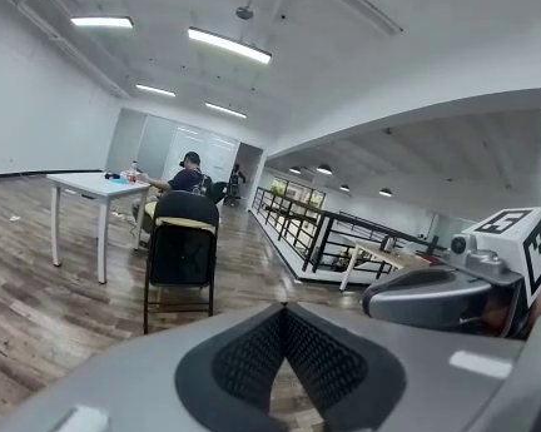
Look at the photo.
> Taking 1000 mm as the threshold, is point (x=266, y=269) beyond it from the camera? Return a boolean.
True
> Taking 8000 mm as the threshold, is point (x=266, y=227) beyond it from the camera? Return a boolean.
False
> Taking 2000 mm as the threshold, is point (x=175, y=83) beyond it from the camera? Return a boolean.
True
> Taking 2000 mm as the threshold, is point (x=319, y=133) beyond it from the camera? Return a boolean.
True
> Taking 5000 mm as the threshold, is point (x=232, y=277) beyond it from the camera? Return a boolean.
False
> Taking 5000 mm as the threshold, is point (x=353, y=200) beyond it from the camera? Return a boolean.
True
